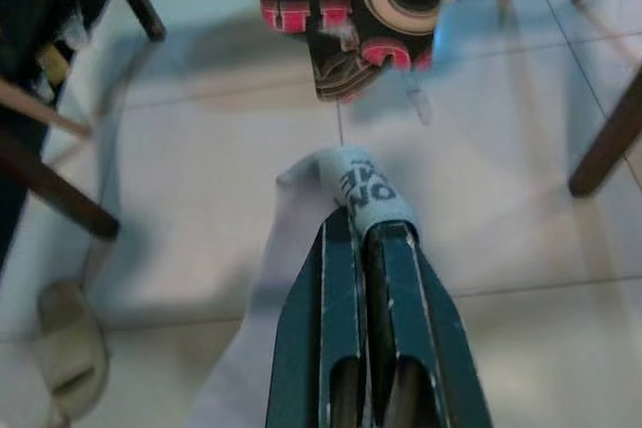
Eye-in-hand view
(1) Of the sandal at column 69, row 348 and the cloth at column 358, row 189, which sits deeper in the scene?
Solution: sandal
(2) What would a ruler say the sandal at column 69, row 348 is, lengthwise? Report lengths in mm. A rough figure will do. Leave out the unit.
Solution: 256
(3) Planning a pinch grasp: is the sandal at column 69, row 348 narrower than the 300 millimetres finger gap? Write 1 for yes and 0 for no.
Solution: 1
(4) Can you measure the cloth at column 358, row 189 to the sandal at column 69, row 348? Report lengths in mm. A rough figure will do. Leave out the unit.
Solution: 920
